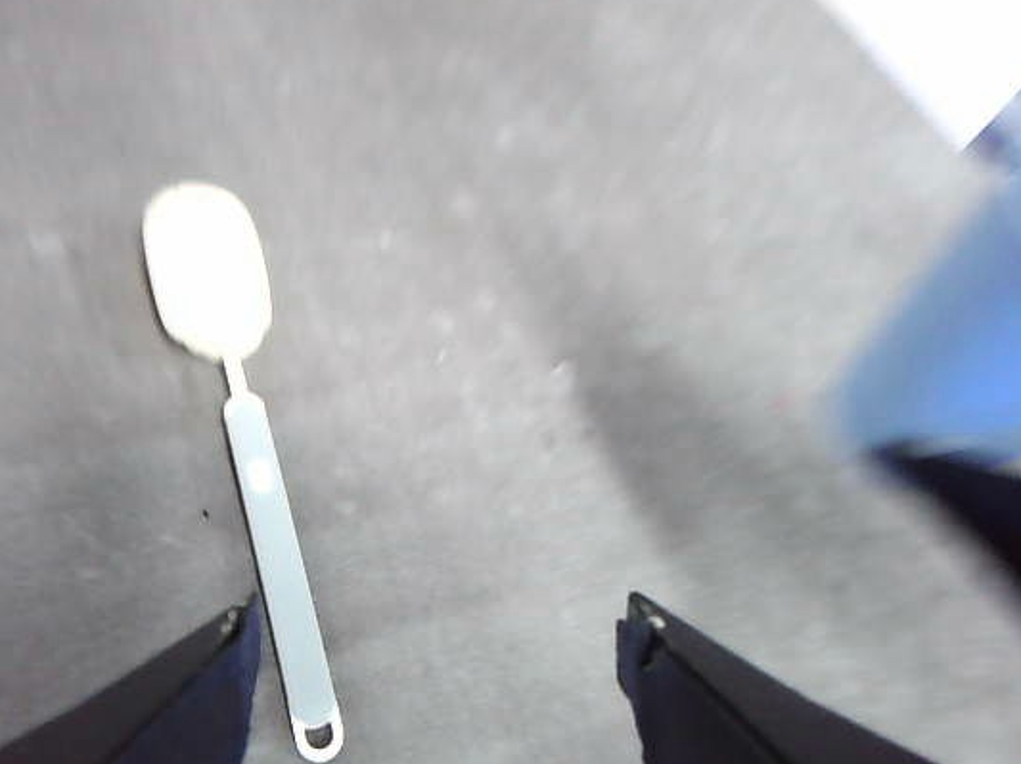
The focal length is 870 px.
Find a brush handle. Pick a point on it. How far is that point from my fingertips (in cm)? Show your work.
Where the fingertips would meet: pixel (440, 625), depth ≈ 13.3 cm
Brush handle: pixel (315, 715), depth ≈ 34.3 cm
Forward = object depth - fingertip depth = 34.3 - 13.3 = 21.0 cm
Right of the fingertips ≈ -5.0 cm
Down from the fingertips ≈ 7.8 cm
Straight-line distance = √(forward² + right² + down²) = √(21.0² + (-5.0)² + 7.8²) = 23.0 cm
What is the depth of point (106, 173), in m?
0.477
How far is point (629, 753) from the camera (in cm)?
38.9
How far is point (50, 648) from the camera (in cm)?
33.2
